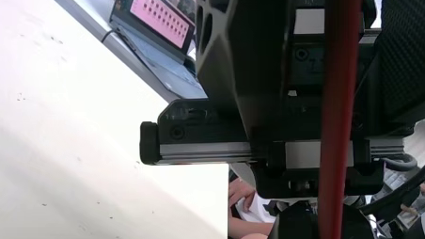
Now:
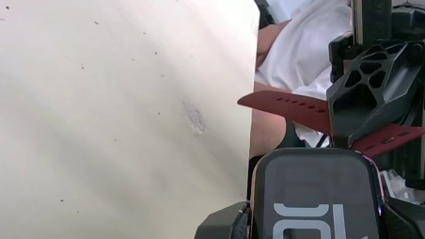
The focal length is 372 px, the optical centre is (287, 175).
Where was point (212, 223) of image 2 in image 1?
on the gripper
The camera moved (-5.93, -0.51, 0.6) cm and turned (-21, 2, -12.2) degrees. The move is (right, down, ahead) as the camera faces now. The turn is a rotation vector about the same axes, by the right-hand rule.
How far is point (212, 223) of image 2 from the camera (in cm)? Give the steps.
Same point in image 1: it moves with the camera, so can't triangulate
Depth by eye ≈ 8.3 cm
